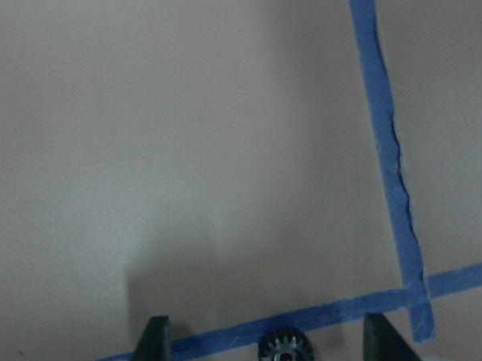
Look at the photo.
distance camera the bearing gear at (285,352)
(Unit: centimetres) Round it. 15 centimetres
